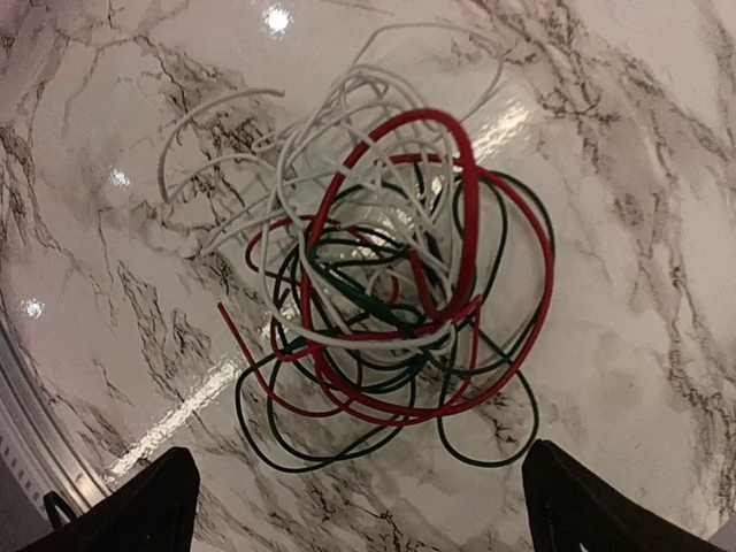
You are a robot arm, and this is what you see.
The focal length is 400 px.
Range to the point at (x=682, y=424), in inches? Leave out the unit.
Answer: 5.3
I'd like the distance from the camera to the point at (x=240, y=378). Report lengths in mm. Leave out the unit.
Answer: 165
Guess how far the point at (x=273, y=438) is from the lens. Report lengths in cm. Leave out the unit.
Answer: 16.5
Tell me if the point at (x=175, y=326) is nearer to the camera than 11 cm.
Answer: no
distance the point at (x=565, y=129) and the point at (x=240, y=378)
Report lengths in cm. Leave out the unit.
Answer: 17.3
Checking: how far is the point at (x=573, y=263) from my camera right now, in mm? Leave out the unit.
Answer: 141
